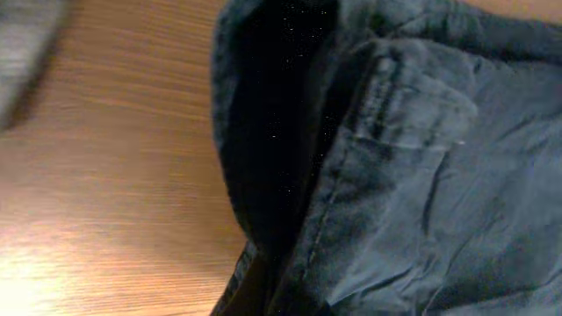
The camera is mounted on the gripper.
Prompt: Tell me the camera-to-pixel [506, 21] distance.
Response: Approx. 0.240 m

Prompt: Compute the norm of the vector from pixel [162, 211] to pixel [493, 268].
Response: Approx. 0.304 m

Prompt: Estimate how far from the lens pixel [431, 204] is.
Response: Approx. 0.246 m

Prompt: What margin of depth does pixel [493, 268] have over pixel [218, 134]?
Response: Approx. 0.077 m

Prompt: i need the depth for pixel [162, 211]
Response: Approx. 0.196 m

